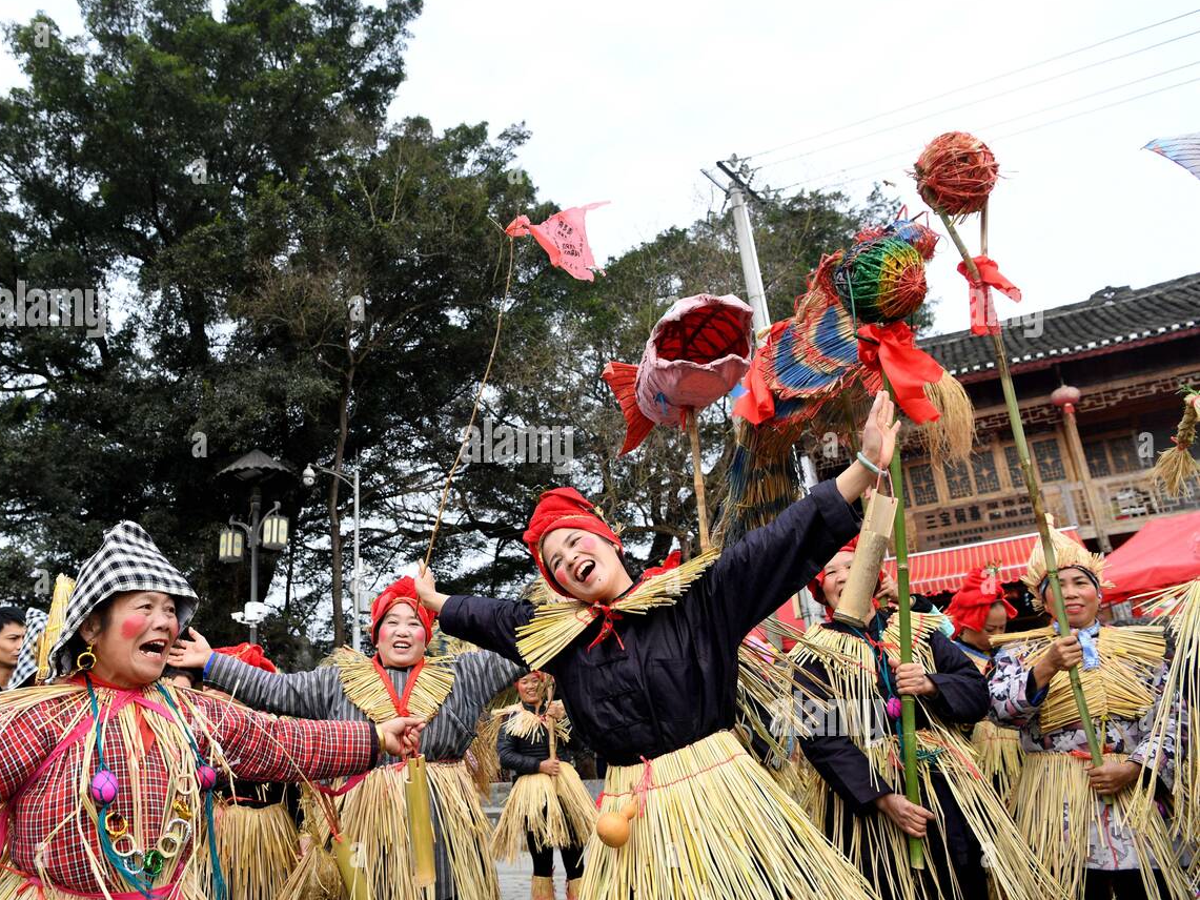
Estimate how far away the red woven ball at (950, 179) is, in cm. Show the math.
Opposite edges: (912, 174), (999, 174)
Real size: about 24.6 cm
Size in pixels = 999 - 912 = 87 px
Focal length: about 890 px
Distance from the camera = focal length * real size / size in pixels = 890 * 24.6 / 87 = 251.7 cm
